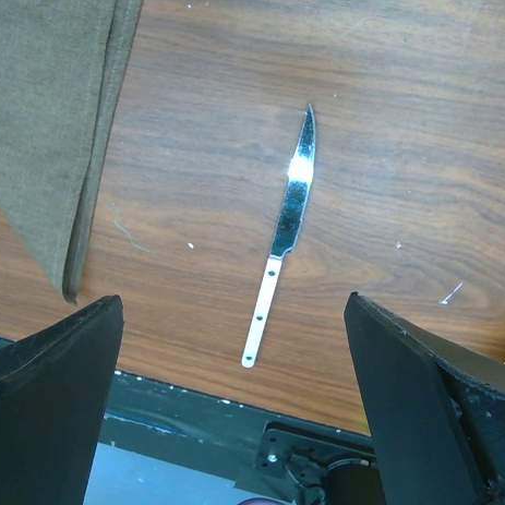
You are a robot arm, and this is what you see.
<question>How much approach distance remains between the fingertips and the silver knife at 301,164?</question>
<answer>~16.6 cm</answer>
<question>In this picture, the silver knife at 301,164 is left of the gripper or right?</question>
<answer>right</answer>
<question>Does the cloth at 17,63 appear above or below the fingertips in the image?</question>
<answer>above</answer>
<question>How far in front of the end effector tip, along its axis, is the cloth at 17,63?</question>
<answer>~22.6 cm</answer>
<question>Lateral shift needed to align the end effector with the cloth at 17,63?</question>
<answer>left: 16.1 cm</answer>
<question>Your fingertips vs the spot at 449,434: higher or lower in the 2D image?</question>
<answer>higher</answer>
